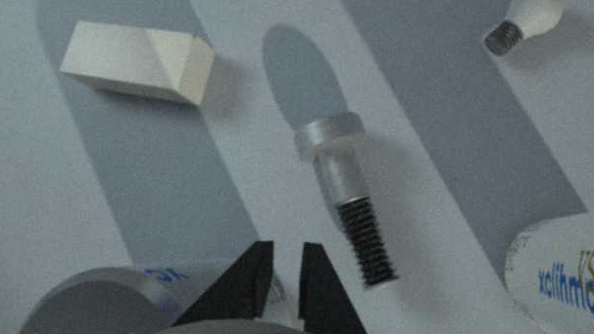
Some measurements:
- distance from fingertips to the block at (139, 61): 16.9 centimetres
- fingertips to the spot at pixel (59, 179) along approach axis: 13.1 centimetres
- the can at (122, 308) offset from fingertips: 5.2 centimetres to the left, 1.1 centimetres down, 1.6 centimetres back
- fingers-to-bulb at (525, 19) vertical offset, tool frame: 9.3 centimetres up
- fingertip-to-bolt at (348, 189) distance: 6.9 centimetres
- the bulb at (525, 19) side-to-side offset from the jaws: 11.6 centimetres to the right
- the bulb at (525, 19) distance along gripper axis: 8.6 centimetres
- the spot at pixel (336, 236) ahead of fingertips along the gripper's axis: 8.5 centimetres
